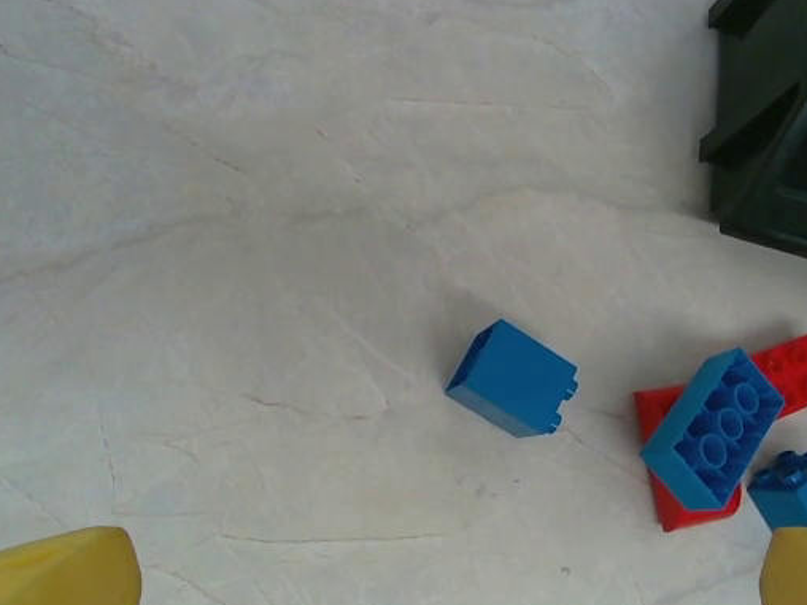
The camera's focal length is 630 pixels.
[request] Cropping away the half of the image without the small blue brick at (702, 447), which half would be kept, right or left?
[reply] right
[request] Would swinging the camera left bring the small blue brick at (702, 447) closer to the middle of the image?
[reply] no
